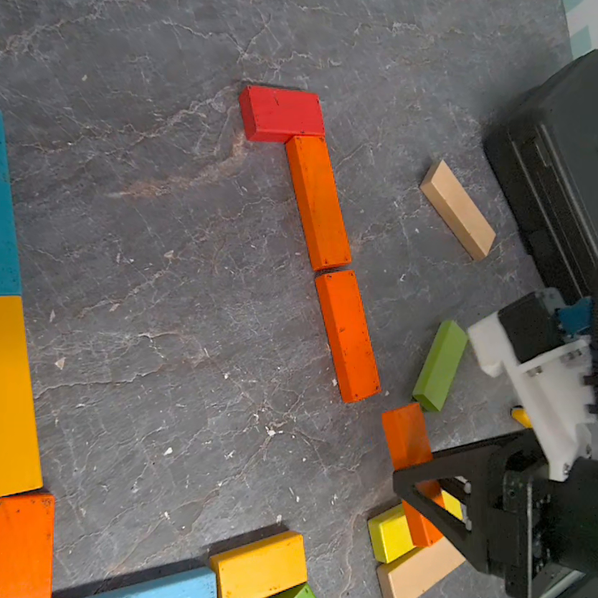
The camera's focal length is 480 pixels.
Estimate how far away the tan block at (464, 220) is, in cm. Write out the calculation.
Actual size ≈ 9.6 cm
Opposite edges: (428, 169), (488, 254)
Size in the image = √((488 - 428)² + (254 - 169)²) = 104 px
Depth = focal length × actual size / size in the image = 480 × 9.6 / 104 = 44.3 cm
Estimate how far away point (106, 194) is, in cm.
28.0
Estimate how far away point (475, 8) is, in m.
0.505
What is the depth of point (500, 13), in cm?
53.2
